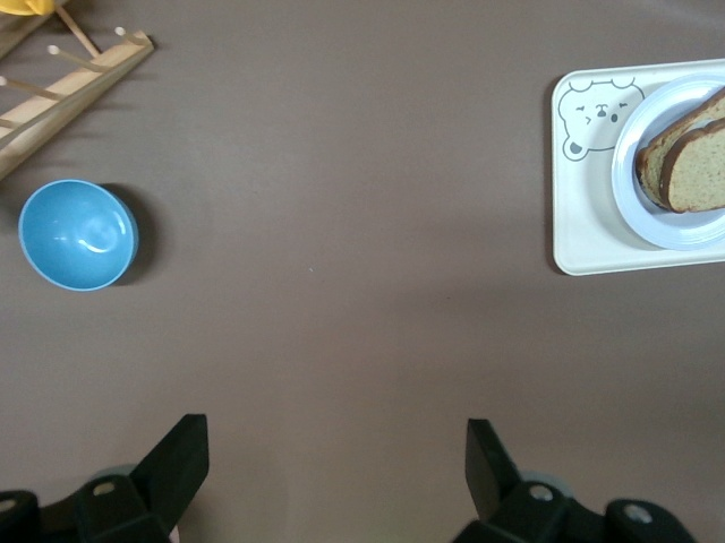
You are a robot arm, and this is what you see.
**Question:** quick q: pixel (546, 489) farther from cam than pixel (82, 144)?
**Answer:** No.

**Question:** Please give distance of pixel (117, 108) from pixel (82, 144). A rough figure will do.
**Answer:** About 7 centimeters.

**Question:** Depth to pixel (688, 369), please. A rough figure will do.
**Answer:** I'd say 64 centimeters.

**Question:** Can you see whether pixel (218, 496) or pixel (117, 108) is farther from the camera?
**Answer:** Pixel (218, 496) is further away.

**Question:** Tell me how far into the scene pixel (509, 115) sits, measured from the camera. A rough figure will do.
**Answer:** Estimated at 57 centimeters.

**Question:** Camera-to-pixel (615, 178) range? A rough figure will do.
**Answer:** Close to 58 centimeters.

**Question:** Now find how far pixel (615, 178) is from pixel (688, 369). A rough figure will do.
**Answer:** Looks like 31 centimeters.

